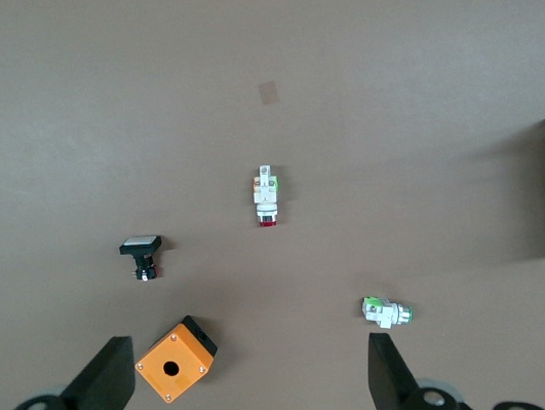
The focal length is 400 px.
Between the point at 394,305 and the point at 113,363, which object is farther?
the point at 394,305

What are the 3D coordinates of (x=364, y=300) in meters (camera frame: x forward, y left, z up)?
(0.557, -0.129, -0.133)

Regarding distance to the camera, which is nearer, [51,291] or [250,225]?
[250,225]

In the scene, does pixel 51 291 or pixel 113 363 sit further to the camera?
pixel 51 291

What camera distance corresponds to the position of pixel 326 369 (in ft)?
1.928

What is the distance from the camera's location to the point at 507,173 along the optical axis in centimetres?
53.3

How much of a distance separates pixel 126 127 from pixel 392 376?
53.5 centimetres

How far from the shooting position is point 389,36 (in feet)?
1.716

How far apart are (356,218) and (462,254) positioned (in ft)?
0.510

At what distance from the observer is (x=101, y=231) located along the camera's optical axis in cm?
59.0

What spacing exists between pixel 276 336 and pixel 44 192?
40.2 centimetres

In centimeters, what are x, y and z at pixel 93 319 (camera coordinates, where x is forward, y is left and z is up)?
(60.8, 27.0, -17.2)

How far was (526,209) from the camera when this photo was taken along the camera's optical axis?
537 mm

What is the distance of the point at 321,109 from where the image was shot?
0.542 meters

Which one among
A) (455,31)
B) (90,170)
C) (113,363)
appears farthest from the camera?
(90,170)

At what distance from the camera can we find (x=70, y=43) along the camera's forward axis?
21.96 inches

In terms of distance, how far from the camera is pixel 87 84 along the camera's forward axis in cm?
56.3

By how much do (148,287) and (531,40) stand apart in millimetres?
631

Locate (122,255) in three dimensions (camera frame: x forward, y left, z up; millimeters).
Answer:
(563, 210, -70)

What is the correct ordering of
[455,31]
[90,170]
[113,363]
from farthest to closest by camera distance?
[90,170]
[455,31]
[113,363]

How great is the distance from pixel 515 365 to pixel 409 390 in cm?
57.3

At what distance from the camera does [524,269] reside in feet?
1.794

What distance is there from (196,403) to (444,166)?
1.651ft
